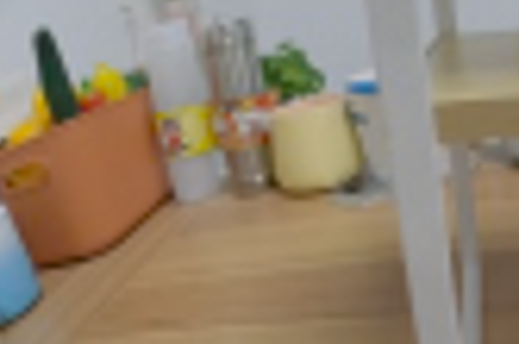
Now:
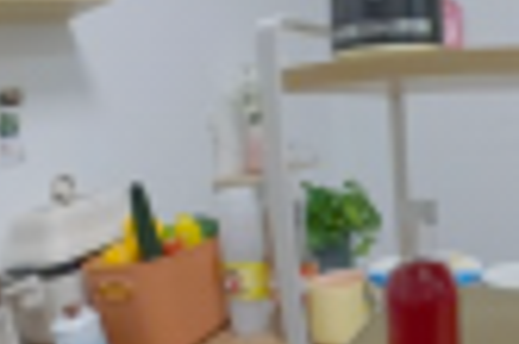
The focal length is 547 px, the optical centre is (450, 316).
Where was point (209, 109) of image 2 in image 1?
out of view
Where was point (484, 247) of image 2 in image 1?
hidden
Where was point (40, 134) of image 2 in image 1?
out of view
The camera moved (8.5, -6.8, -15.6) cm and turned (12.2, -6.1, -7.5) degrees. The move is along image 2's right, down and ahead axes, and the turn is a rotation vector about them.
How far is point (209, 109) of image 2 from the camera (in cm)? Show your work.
Same point in image 1: out of view, so can't triangulate
Depth ≈ 129.0 cm
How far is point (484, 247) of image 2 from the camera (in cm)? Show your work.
Same point in image 1: hidden, so can't triangulate
Depth ≈ 213.5 cm
